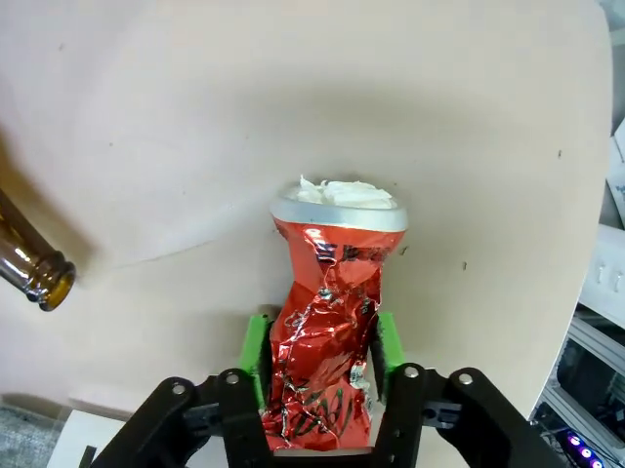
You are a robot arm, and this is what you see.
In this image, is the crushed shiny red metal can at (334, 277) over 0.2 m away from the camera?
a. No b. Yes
a. No
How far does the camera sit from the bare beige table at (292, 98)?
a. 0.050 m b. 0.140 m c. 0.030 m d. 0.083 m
b. 0.140 m
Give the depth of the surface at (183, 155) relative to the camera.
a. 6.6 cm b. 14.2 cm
b. 14.2 cm
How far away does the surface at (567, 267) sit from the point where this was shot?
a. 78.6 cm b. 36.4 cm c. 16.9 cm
c. 16.9 cm
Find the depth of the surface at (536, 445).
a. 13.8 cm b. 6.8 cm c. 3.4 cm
b. 6.8 cm
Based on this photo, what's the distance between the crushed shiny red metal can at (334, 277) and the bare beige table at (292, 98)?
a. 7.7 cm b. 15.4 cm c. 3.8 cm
a. 7.7 cm
